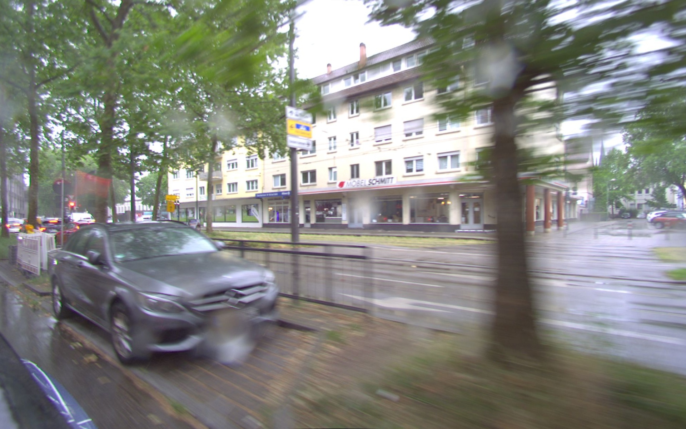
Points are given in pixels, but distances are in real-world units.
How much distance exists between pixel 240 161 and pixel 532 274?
38377 millimetres

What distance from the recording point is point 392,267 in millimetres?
10286

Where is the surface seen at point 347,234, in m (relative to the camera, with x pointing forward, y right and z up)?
(28.68, 0.79, -1.66)

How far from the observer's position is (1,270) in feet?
39.0

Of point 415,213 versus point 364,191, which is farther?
point 415,213

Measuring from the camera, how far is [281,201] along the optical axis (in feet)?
123

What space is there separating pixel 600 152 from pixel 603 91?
0.55 m

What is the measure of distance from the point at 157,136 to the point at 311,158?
85.3ft

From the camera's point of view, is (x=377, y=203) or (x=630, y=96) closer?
(x=630, y=96)

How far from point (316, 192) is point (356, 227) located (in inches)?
197

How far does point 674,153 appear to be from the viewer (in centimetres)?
286

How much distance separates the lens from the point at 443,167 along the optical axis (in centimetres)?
2613

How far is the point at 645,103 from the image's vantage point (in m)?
2.80

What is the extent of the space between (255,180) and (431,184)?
2219 centimetres

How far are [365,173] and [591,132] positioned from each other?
27.3 m

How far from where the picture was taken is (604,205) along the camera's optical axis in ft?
215

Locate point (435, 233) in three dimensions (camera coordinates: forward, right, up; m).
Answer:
(26.12, 7.13, -1.46)

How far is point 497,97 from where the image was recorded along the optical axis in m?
2.38

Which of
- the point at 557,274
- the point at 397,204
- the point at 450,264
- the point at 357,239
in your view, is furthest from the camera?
the point at 397,204

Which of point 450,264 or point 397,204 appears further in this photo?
point 397,204

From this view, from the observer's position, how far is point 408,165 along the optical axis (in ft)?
92.5

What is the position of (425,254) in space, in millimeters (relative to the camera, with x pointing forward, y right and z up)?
(13972, 3455, -1544)

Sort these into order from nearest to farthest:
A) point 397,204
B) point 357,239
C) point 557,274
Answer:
1. point 557,274
2. point 357,239
3. point 397,204
